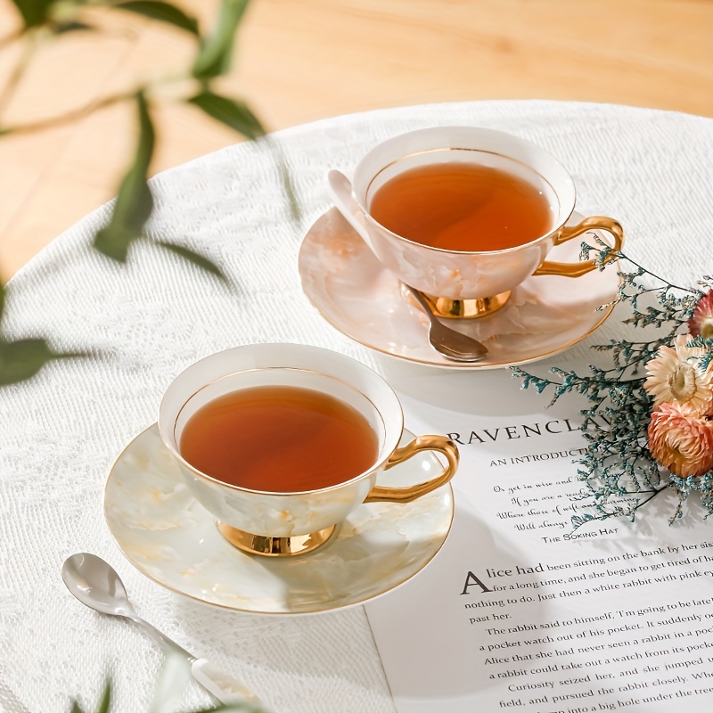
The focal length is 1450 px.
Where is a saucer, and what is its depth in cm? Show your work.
Location: (270, 581)
Endpoints: (107, 522), (436, 552)
Apparent span = √((436 − 107)² + (552 − 522)²) = 330 px
True span ≈ 13.7 cm
Distance = focal length × true span ÷ apparent span = 1450 × 13.7 ÷ 330 = 60.2 cm
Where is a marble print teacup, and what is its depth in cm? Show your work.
Location: (298, 507)
Endpoints: (159, 419), (453, 472)
Apparent span = √((453 − 159)² + (472 − 419)²) = 299 px
True span ≈ 12.5 cm
Distance = focal length × true span ÷ apparent span = 1450 × 12.5 ÷ 299 = 60.6 cm
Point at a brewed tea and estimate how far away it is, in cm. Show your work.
Location: (279, 439)
Endpoints: (181, 436), (377, 443)
Apparent span = √((377 − 181)² + (443 − 436)²) = 196 px
True span ≈ 8.3 cm
Distance = focal length × true span ÷ apparent span = 1450 × 8.3 ÷ 196 = 61.4 cm
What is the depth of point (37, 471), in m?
0.648
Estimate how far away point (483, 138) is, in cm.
79.7
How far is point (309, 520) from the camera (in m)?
0.580
